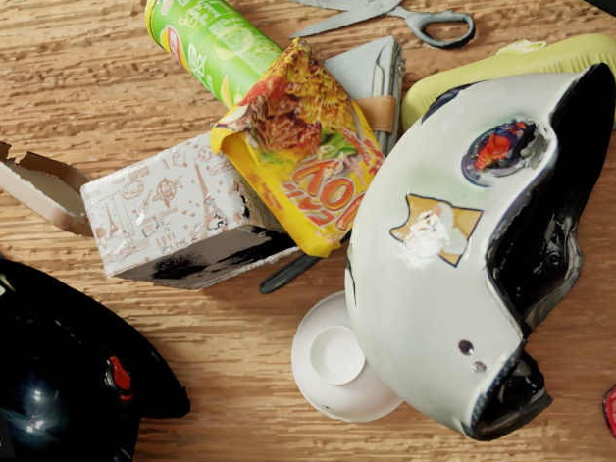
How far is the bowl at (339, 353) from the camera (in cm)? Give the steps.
Edges: (312, 306), (373, 420)
Real size ≈ 11.0 cm
Size in pixels = √((373 - 312)² + (420 - 306)²) = 129 px
Focal length ≈ 900 px
Distance from the camera = focal length · real size / size in pixels = 900 · 11.0 / 129 = 76.7 cm
